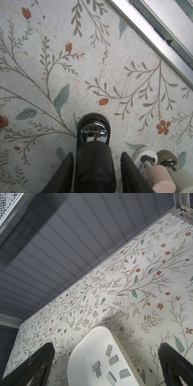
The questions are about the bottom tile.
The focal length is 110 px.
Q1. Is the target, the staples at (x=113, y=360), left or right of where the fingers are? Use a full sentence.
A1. Compared with the jaws, the staples at (x=113, y=360) is off to the right.

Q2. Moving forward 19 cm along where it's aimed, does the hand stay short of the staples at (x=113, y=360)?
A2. no

